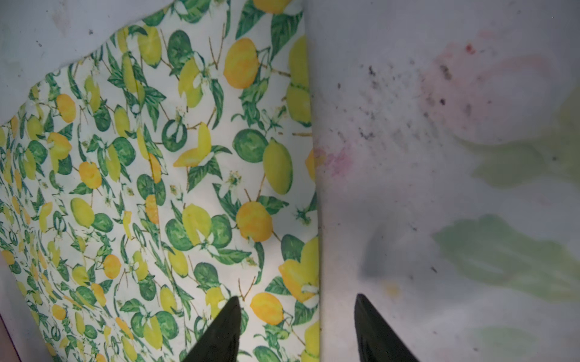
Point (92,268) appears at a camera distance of 21 cm.
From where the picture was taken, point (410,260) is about 10 cm away.
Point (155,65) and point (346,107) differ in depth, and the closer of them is point (346,107).
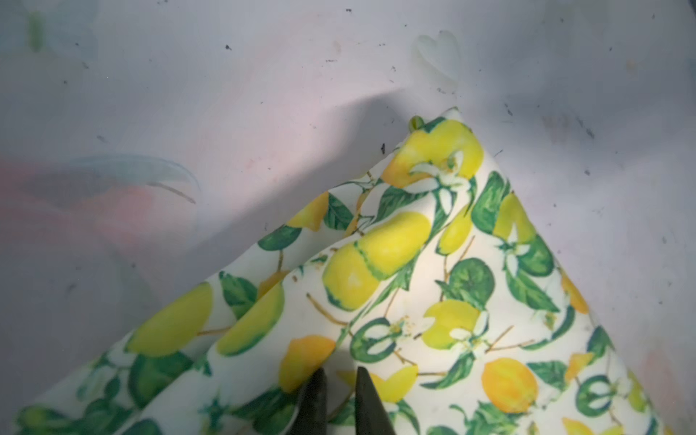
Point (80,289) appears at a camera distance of 9 cm.
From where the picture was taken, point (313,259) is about 8 cm away.
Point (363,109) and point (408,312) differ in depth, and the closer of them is point (408,312).
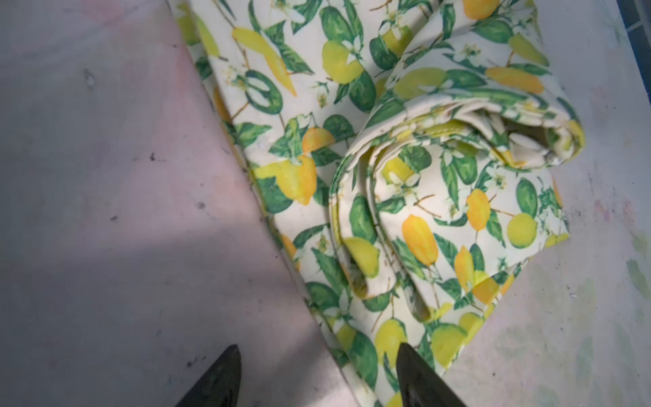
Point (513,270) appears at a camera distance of 16 cm.
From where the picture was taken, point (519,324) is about 17 cm away.
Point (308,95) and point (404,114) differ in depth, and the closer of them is point (404,114).
